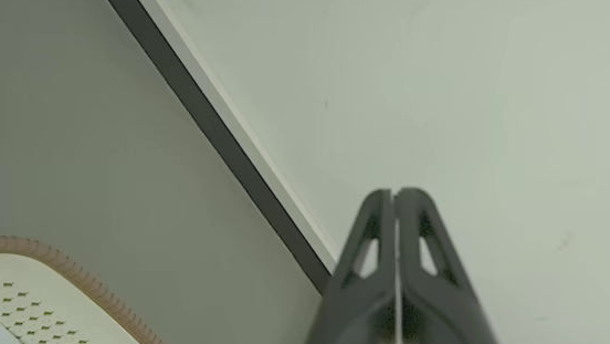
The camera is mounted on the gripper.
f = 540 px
- the surface at <195, 340> depth value: 0.707 m
- the surface at <282, 202> depth (from camera): 0.868 m
- the surface at <548, 68> z distance from camera: 0.645 m
- the surface at <274, 8> camera depth: 0.700 m
- the surface at <282, 202>–the surface at <237, 230> distance: 0.082 m
- the surface at <329, 76> distance to camera: 0.735 m
- the surface at <407, 29> depth: 0.668 m
